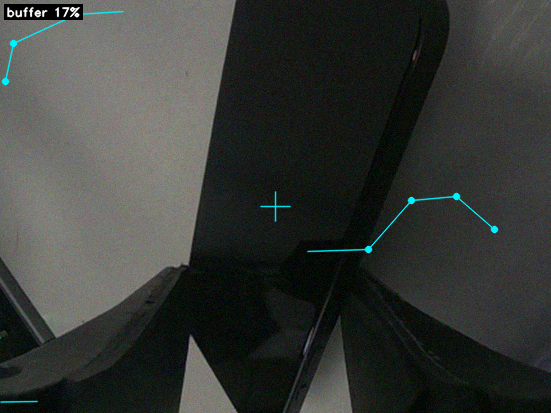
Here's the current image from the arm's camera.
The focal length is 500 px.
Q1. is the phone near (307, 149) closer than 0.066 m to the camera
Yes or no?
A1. no

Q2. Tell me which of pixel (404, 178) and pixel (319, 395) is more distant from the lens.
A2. pixel (319, 395)

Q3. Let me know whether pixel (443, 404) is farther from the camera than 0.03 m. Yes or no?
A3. yes

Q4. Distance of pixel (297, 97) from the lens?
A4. around 0.130 m

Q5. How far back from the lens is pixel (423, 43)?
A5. around 0.102 m

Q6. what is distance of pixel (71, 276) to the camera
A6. around 0.294 m

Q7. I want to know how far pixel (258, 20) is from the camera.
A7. around 0.137 m

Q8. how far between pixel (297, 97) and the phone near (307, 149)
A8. around 0.014 m

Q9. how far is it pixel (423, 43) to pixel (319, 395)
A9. around 0.123 m

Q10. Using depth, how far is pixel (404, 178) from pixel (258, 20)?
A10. around 0.058 m

